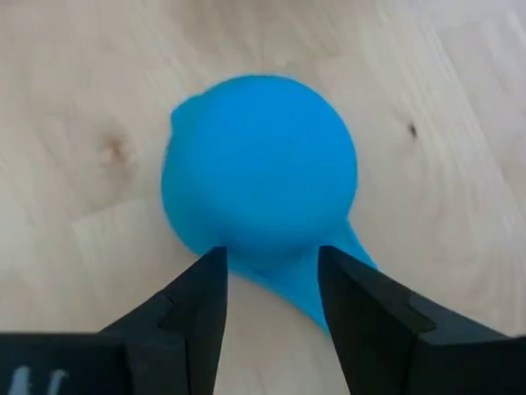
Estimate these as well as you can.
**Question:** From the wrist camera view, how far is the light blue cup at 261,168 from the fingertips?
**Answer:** My estimate: 28 mm.

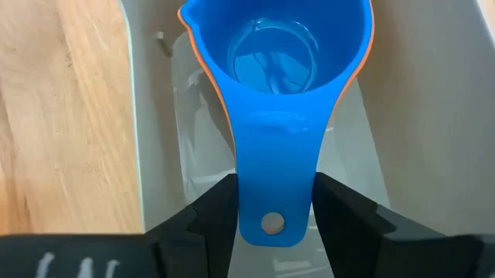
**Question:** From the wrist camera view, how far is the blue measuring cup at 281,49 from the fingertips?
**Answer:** My estimate: 66 mm.

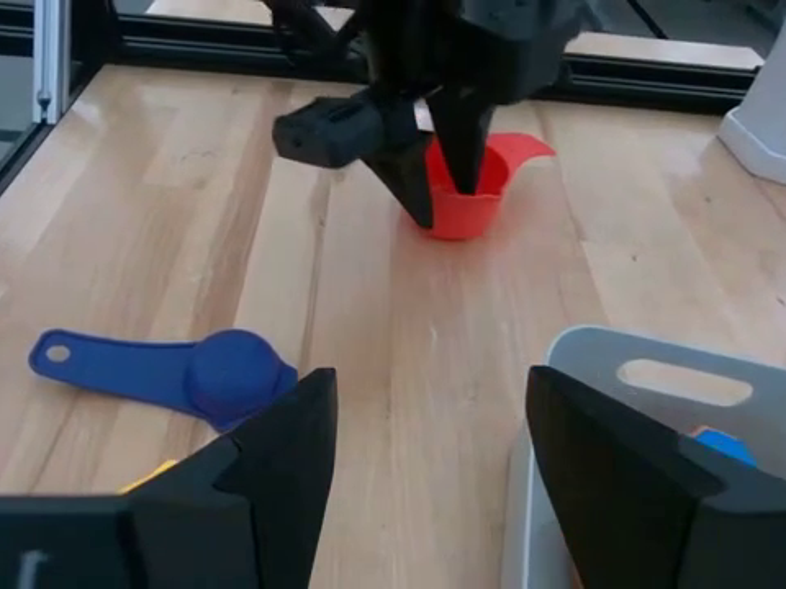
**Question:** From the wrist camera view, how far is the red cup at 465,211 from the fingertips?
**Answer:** My estimate: 256 mm.

